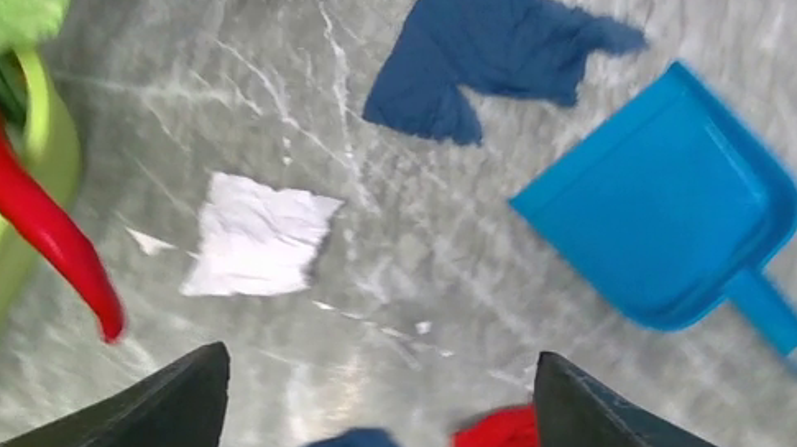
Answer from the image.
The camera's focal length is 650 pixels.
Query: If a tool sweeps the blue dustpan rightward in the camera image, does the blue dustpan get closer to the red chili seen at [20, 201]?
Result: no
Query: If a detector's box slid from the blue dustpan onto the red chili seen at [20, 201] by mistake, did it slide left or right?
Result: left
